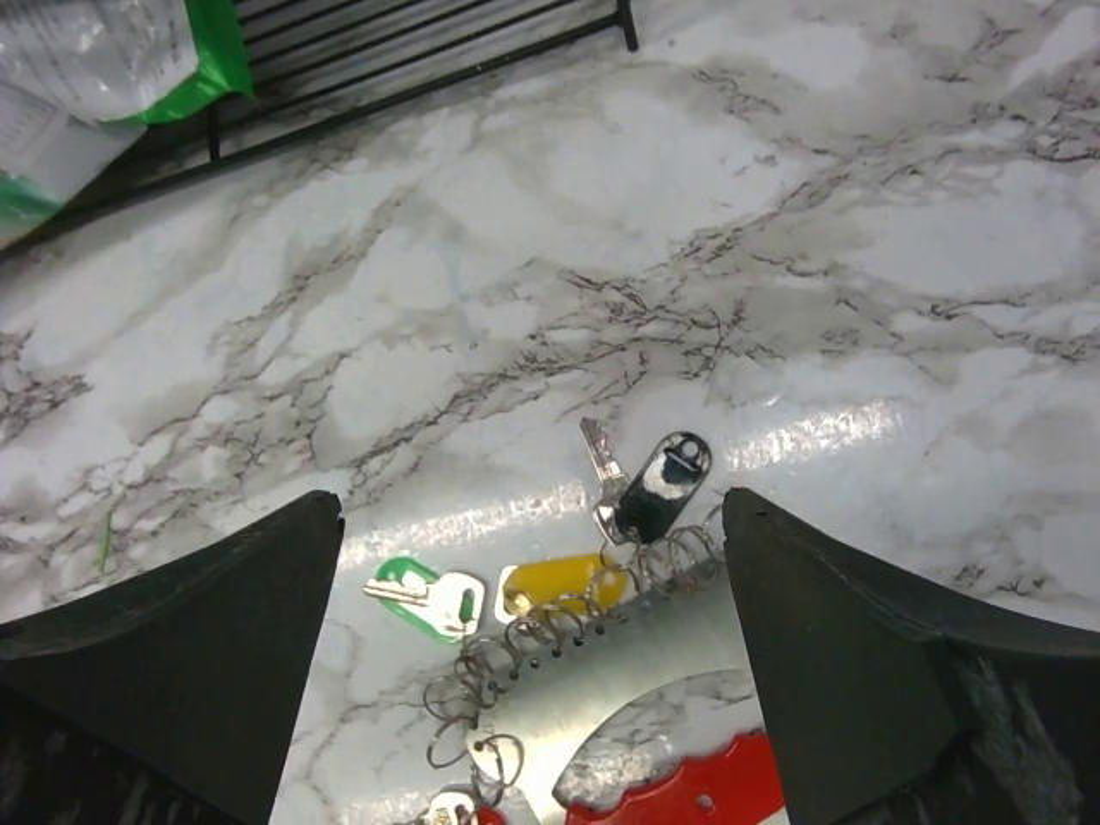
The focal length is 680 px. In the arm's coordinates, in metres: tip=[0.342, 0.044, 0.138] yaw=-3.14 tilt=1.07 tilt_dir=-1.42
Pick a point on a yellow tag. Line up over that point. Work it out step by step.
Yellow tag: pixel (557, 586)
Going straight down, the gripper lands at: (623, 518)
Gap right in the picture ≈ -0.027 m
Gap up in the picture ≈ -0.026 m
Picture right, in the arm's axes = (cos(yaw), sin(yaw)) = (cos(-3.14), sin(-3.14)) = (-1.000, -0.002)
Picture up, in the arm's axes = (-sin(yaw), cos(yaw)) = (0.002, -1.000)
Move = gap right × picture right + gap up × picture up = -0.027 × (-1.000, -0.002) + (-0.026) × (0.002, -1.000) = (0.027, 0.026) m
New position = tip + move = (0.342, 0.044) + (0.027, 0.026) = (0.369, 0.070) m
Length of the move = √(0.027² + 0.026²) = 0.037 m
Lined up before moving (within 0.02 m)? 0.037 ≥ 0.02, so no
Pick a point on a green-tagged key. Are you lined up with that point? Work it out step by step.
Green-tagged key: pixel (427, 592)
Going straight down, the gripper lands at: (623, 518)
Gap right in the picture ≈ -0.085 m
Gap up in the picture ≈ -0.029 m
Picture right, in the arm's axes = (cos(yaw), sin(yaw)) = (cos(-3.14), sin(-3.14)) = (-1.000, -0.002)
Picture up, in the arm's axes = (-sin(yaw), cos(yaw)) = (0.002, -1.000)
Move = gap right × picture right + gap up × picture up = -0.085 × (-1.000, -0.002) + (-0.029) × (0.002, -1.000) = (0.085, 0.029) m
New position = tip + move = (0.342, 0.044) + (0.085, 0.029) = (0.427, 0.073) m
Length of the move = √(0.085² + 0.029²) = 0.090 m
Lined up (within 0.02 m)? 0.090 ≥ 0.02, so no
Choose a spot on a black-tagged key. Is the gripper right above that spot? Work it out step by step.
Black-tagged key: pixel (662, 485)
Going straight down, the gripper lands at: (623, 518)
Gap right in the picture ≈ 0.016 m
Gap up in the picture ≈ 0.013 m
Picture right, in the arm's axes = (cos(yaw), sin(yaw)) = (cos(-3.14), sin(-3.14)) = (-1.000, -0.002)
Picture up, in the arm's axes = (-sin(yaw), cos(yaw)) = (0.002, -1.000)
Move = gap right × picture right + gap up × picture up = 0.016 × (-1.000, -0.002) + 0.013 × (0.002, -1.000) = (-0.016, -0.013) m
New position = tip + move = (0.342, 0.044) + (-0.016, -0.013) = (0.326, 0.031) m
Length of the move = √((-0.016)² + (-0.013)²) = 0.021 m
Lined up (within 0.02 m)? 0.021 ≥ 0.02, so no
